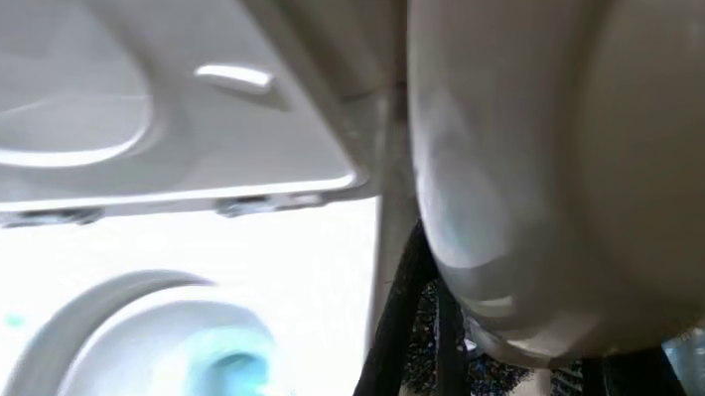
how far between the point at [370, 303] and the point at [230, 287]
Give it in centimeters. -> 12.5
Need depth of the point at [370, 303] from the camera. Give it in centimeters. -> 52.6
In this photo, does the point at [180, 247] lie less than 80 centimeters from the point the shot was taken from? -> yes
